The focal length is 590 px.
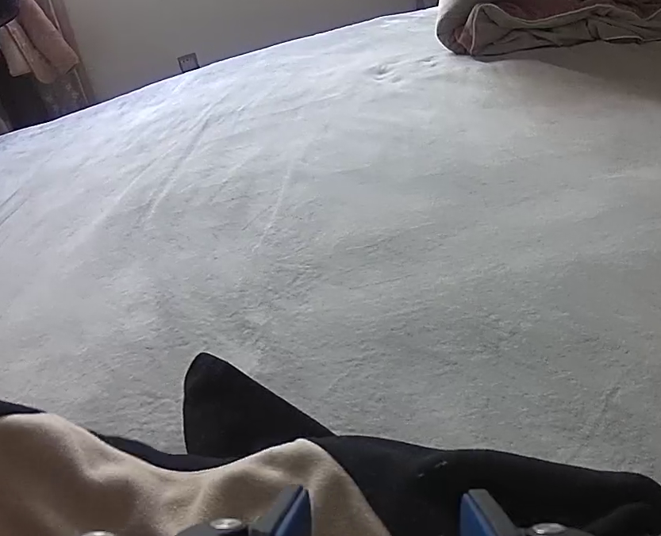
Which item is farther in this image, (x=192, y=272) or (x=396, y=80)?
(x=396, y=80)

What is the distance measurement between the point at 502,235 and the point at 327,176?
24.2cm

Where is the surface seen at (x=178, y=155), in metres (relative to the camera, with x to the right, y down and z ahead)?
(-0.230, -0.173, 0.864)

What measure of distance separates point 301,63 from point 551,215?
82.4 cm

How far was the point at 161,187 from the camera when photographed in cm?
76.4

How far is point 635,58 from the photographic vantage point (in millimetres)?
742

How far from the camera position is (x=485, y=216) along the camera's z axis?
1.587 ft

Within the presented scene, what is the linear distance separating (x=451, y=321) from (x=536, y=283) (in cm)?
6.8

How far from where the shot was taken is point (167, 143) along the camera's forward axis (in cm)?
94.5

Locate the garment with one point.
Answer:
(78,506)

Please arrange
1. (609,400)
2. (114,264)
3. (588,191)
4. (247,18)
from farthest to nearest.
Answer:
(247,18) > (114,264) > (588,191) > (609,400)

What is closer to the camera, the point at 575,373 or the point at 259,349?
the point at 575,373

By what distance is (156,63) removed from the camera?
97.91 inches

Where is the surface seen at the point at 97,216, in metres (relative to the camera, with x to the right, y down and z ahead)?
(-0.319, -0.078, 0.767)

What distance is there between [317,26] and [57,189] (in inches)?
68.23

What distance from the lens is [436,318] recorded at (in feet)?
1.292

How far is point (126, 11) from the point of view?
2.345 metres

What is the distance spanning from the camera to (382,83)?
2.902 feet
